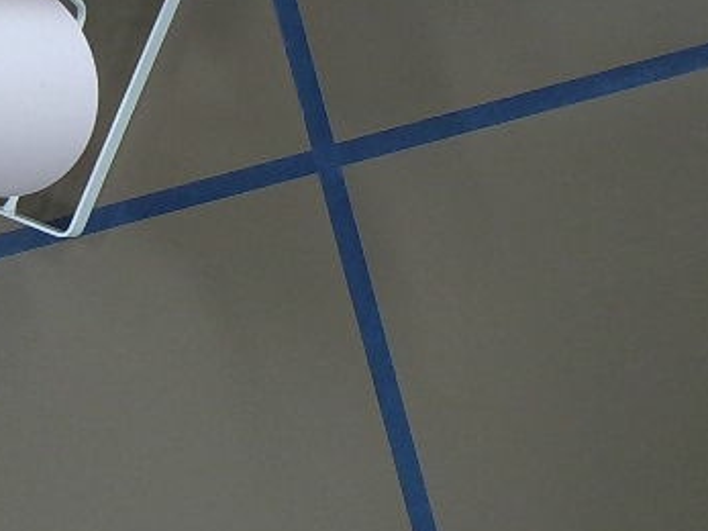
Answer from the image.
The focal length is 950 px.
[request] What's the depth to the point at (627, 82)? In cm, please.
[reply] The point at (627, 82) sits about 38.9 centimeters away.
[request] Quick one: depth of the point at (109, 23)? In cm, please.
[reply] That's 39.9 centimeters.
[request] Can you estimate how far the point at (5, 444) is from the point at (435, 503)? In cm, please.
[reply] About 18.3 centimeters apart.
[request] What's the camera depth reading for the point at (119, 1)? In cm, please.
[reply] I'd say 39.9 centimeters.
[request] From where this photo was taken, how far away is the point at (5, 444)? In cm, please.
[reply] I'd estimate 40.6 centimeters.
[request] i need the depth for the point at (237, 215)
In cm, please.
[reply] It's roughly 39.9 centimeters from the lens.
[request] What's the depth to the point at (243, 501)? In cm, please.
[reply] Maybe 40.1 centimeters.
